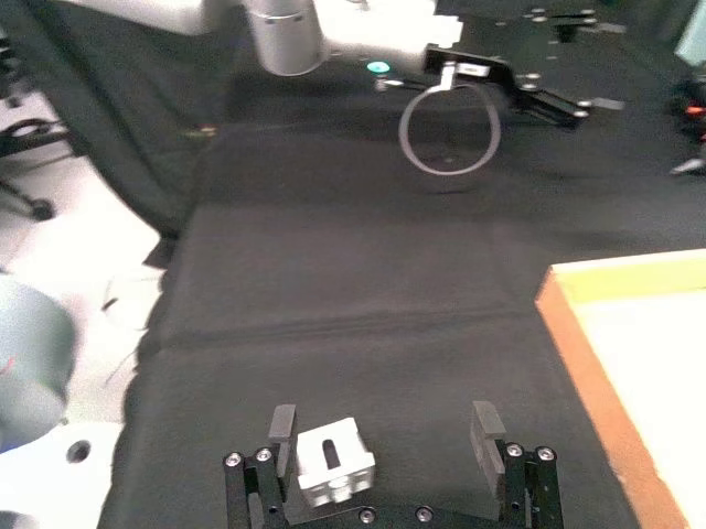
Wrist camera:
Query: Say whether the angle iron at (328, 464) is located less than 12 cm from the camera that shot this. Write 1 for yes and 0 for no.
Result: 0
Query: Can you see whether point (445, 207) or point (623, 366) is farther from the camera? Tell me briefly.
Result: Point (445, 207), by depth.
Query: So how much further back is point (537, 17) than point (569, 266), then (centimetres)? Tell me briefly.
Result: Point (537, 17) is farther by 5.3 cm.
